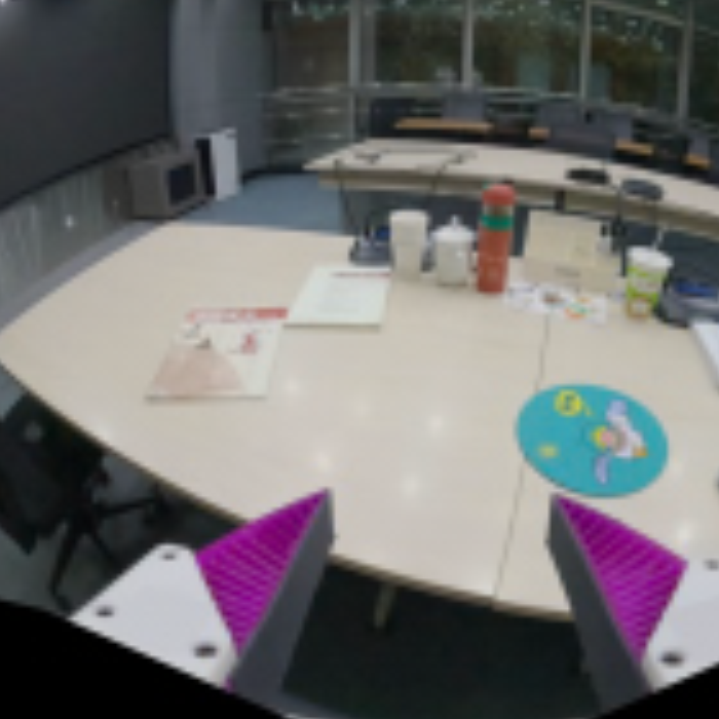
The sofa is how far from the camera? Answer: I don't see any sofa in this image.
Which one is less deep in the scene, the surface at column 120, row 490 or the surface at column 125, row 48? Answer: the surface at column 120, row 490
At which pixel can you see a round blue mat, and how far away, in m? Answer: column 593, row 433, 0.55 m
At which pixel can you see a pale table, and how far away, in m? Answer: column 382, row 454, 0.56 m
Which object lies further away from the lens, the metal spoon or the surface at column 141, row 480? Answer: I don't see any metal spoon in this image.
